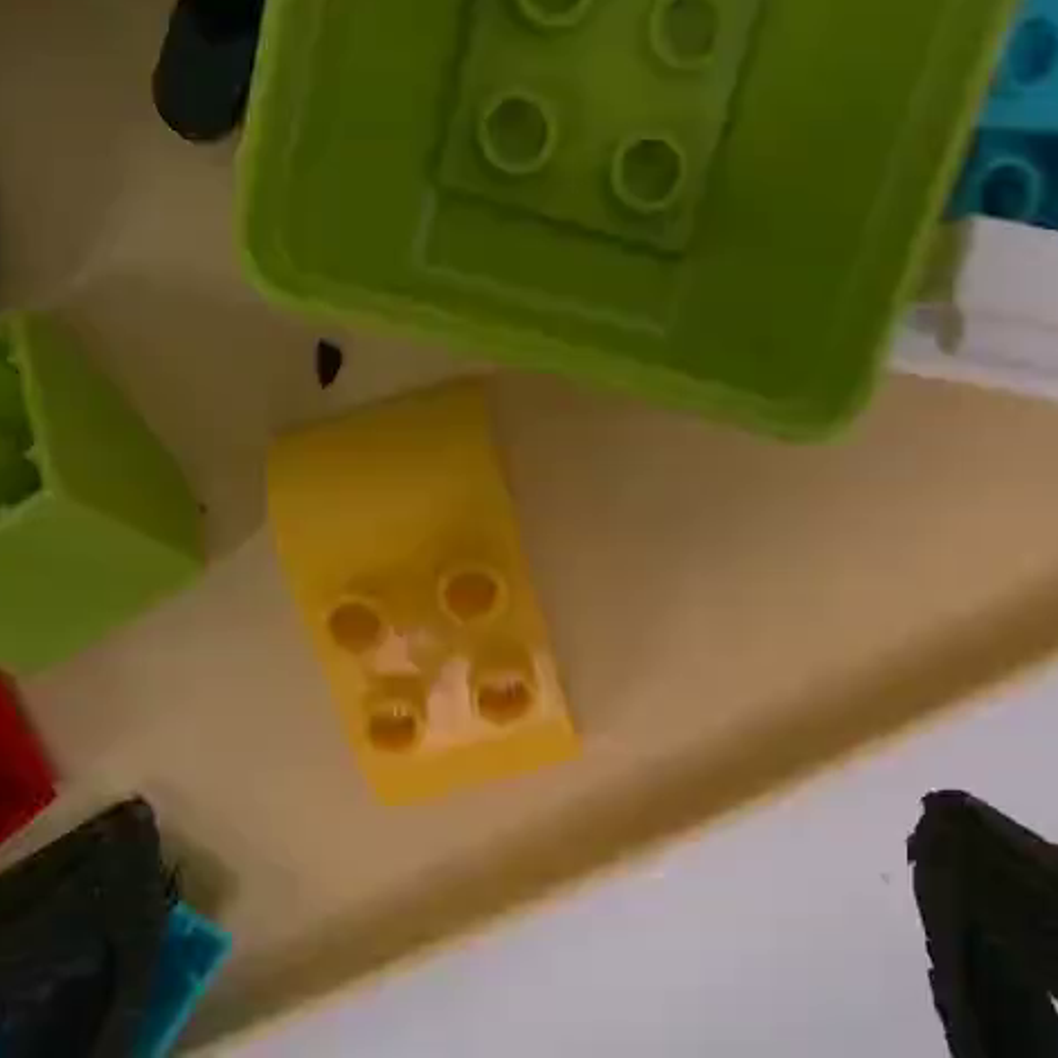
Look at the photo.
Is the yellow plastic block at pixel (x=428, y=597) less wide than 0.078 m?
yes

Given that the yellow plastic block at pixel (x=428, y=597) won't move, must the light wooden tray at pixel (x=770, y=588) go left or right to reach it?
left

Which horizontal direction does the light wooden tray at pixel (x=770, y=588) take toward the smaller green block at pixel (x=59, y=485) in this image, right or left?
left

